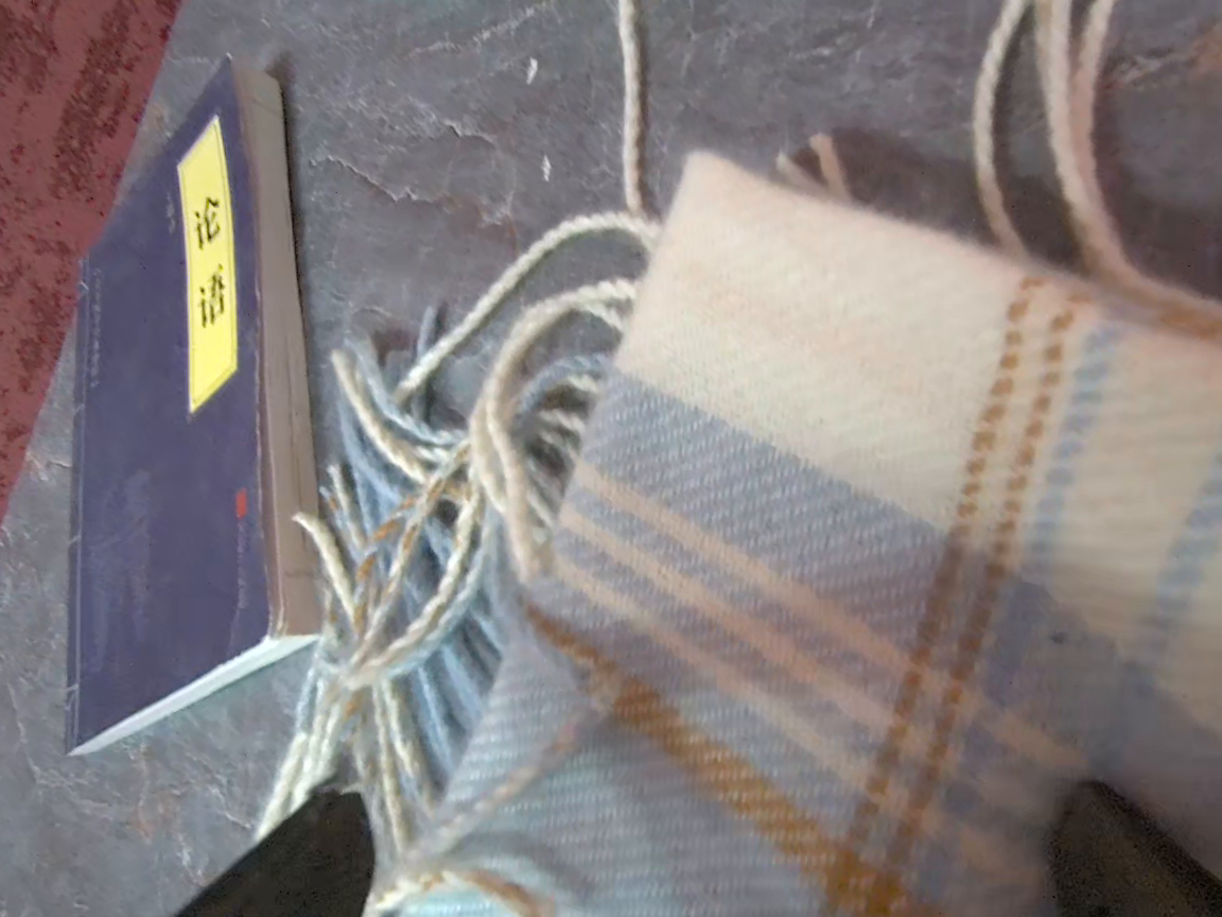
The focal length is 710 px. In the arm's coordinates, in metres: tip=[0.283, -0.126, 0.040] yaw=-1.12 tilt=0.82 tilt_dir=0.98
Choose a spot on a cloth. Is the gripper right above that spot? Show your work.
Cloth: pixel (909, 500)
Going straight down, the gripper lands at: (752, 793)
Error right in the image ~ 0.027 m
Error up in the image ~ 0.039 m
Image right, in the arm's axes = (cos(yaw), sin(yaw)) = (cos(-1.12), sin(-1.12)) = (0.436, -0.900)
Image up, in the arm's axes = (-sin(yaw), cos(yaw)) = (0.900, 0.436)
Move = error right * image right + error up * image up = 0.027 * (0.436, -0.900) + 0.039 * (0.900, 0.436) = (0.047, -0.007) m
New position = tip + move = (0.283, -0.126) + (0.047, -0.007) = (0.330, -0.133) m
Length of the move = sqrt(0.047**2 + (-0.007)**2) = 0.048 m
Lined up (within 0.02 m)? 0.048 >= 0.02, so no
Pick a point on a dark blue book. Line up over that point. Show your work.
Dark blue book: pixel (172, 447)
Going straight down, the gripper lands at: (752, 793)
Error right in the image ~ -0.209 m
Error up in the image ~ 0.069 m
Image right, in the arm's axes = (cos(yaw), sin(yaw)) = (cos(-1.12), sin(-1.12)) = (0.436, -0.900)
Image up, in the arm's axes = (-sin(yaw), cos(yaw)) = (0.900, 0.436)
Move = error right * image right + error up * image up = -0.209 * (0.436, -0.900) + 0.069 * (0.900, 0.436) = (-0.029, 0.218) m
New position = tip + move = (0.283, -0.126) + (-0.029, 0.218) = (0.254, 0.092) m
Length of the move = sqrt((-0.029)**2 + 0.218**2) = 0.220 m
Lined up before the move (within 0.02 m)? 0.220 >= 0.02, so no
